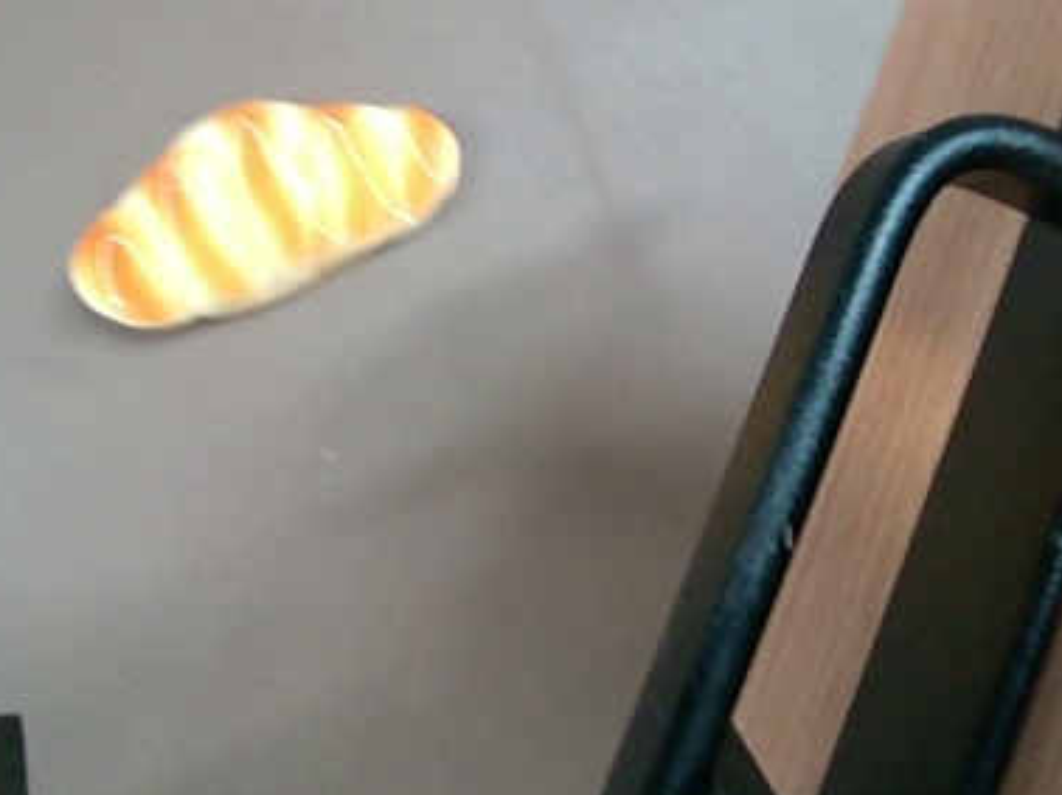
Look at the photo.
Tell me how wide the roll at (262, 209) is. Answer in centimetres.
6.6cm.
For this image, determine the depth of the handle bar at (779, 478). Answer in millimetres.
124mm.
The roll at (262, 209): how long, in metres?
0.133m.
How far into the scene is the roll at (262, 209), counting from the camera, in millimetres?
358mm.
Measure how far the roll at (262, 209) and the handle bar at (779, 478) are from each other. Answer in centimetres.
25.7cm.
